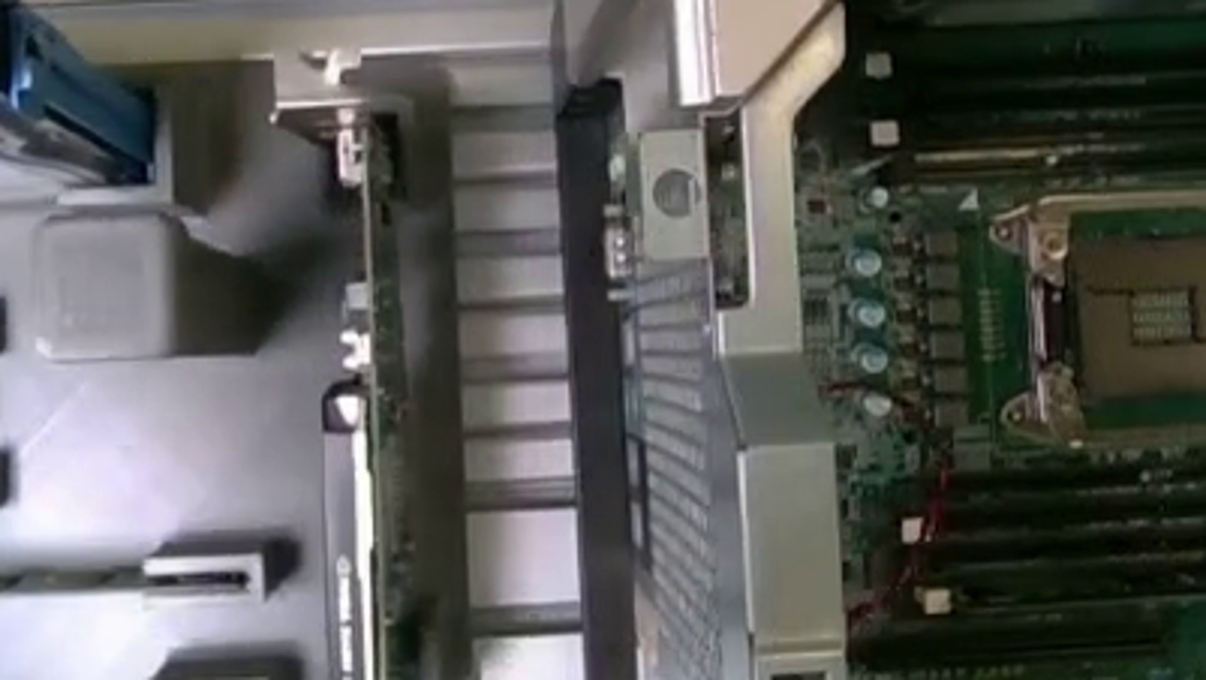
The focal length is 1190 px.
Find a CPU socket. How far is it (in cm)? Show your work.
Location: (1165, 338)
Edge pixels: (1149, 193), (1161, 437)
Span in pixels = √((1161 − 1149)² + (437 − 193)²) = 244 px
Physical span ≈ 7.4 cm
Depth = focal length × physical span / span in pixels = 1190 × 7.4 / 244 = 36.1 cm
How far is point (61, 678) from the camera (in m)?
0.366
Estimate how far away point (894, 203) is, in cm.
35.9
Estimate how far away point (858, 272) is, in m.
0.351
